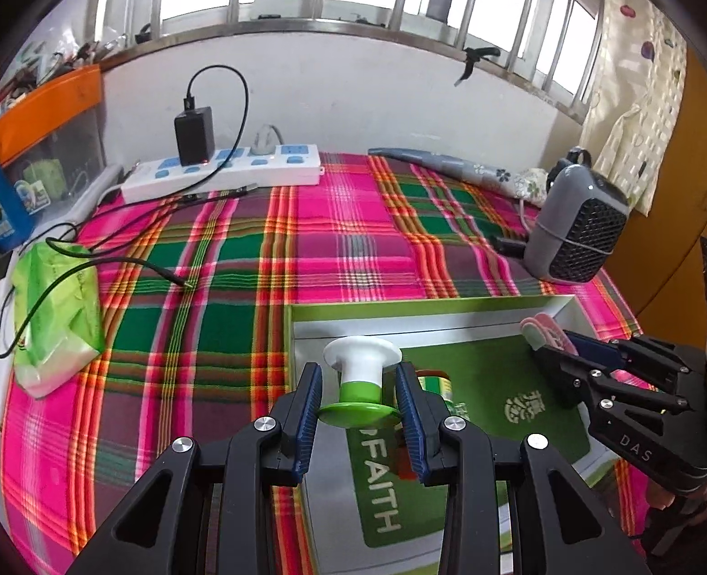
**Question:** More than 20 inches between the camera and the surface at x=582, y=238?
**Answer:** No.

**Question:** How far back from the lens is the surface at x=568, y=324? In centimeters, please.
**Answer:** 19.8 centimeters.

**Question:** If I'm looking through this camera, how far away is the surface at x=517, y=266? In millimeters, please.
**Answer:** 254 millimeters.

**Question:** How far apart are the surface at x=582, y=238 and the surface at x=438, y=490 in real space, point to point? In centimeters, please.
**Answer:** 24.9 centimeters.

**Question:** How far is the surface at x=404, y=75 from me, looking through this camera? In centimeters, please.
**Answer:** 39.4 centimeters.

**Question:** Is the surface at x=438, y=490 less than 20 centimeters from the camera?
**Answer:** Yes.

